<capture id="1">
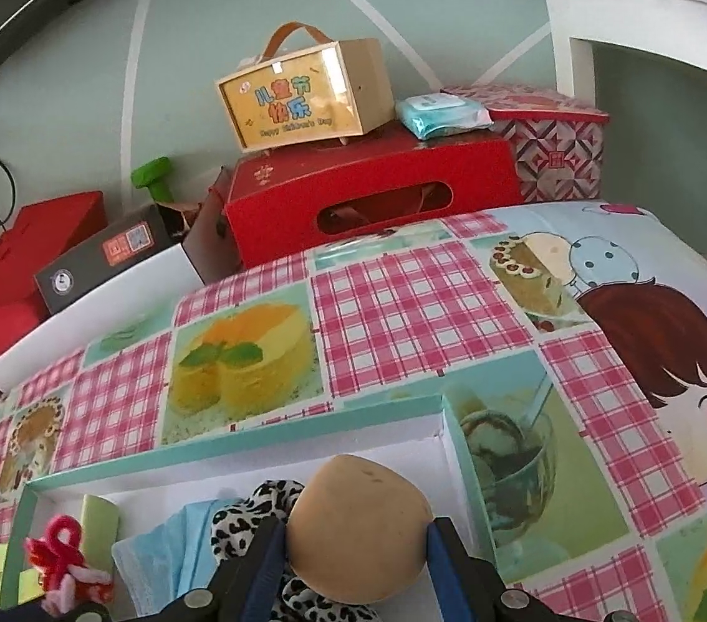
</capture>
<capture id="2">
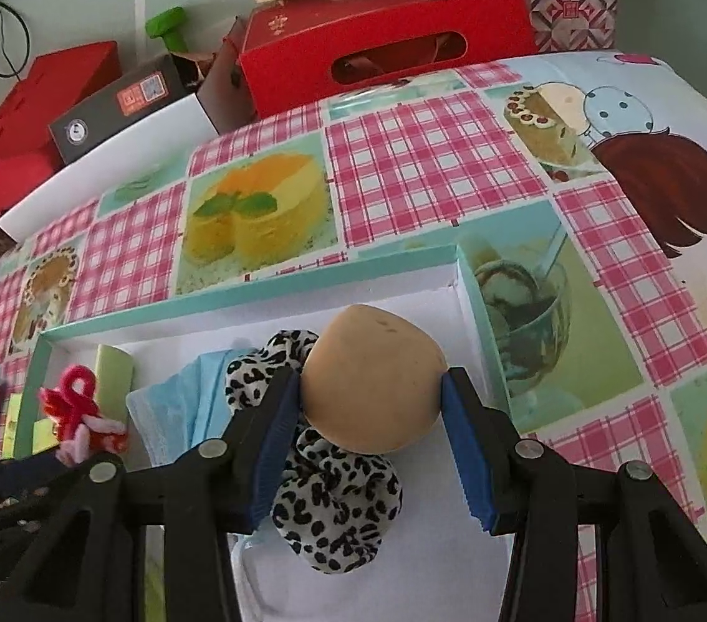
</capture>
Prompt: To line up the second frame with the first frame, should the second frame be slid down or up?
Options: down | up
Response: down

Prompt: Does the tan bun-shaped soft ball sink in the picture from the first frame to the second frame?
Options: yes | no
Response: no

